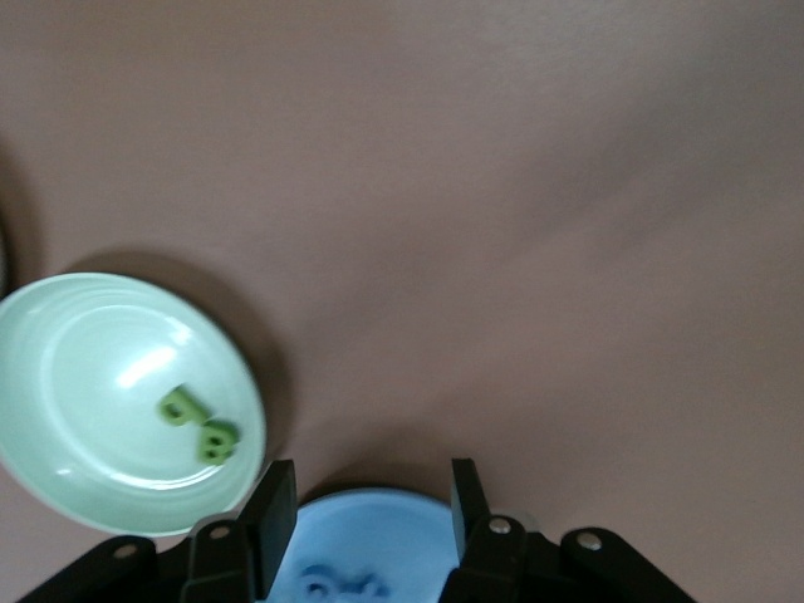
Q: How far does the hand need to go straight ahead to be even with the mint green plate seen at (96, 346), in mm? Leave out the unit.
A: 171
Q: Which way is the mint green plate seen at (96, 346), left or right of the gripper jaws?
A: left
